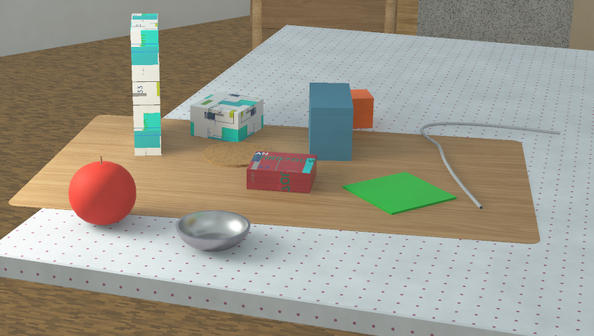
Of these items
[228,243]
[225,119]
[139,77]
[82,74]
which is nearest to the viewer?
[228,243]

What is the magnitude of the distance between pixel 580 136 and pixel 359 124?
333mm

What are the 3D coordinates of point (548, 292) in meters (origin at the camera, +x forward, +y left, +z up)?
(1.120, -0.264, -0.131)

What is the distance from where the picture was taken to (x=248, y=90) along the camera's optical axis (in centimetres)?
179.5

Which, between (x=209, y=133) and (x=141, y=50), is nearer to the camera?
(x=141, y=50)

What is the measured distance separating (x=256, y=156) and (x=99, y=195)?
10.26 inches

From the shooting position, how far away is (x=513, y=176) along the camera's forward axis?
1437 mm

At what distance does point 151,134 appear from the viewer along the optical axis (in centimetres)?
147.3

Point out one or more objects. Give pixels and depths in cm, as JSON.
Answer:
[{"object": "box", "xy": [226, 117], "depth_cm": 153.4}]

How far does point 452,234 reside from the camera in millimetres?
1252

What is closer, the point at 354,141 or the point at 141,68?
the point at 141,68

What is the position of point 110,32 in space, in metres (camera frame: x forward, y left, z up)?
(5.200, 0.912, 0.662)

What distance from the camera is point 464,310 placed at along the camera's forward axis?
3.537ft

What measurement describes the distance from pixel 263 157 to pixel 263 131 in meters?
0.198

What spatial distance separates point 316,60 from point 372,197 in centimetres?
68.6

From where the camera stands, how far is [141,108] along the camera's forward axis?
1.458 m

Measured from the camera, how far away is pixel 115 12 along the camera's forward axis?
5.189m

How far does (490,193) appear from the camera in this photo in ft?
4.520
